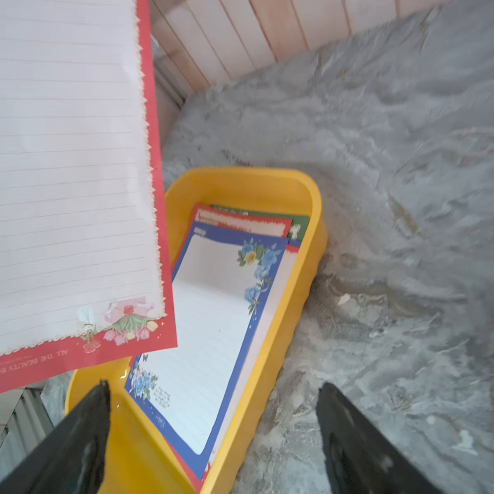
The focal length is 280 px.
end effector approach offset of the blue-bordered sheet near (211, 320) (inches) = 8.5
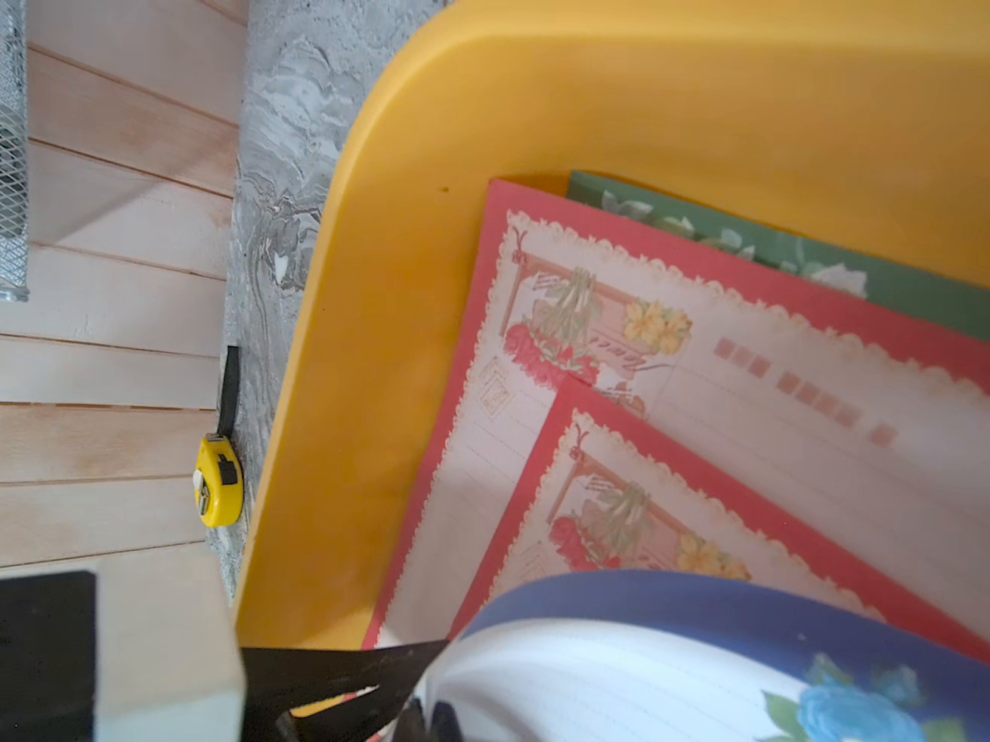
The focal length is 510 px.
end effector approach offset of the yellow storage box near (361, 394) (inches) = 3.9
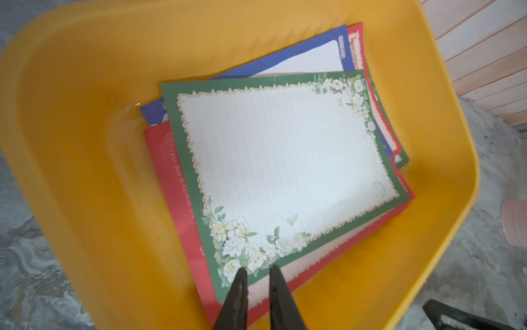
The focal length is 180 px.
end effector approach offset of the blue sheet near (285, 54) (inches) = 6.0
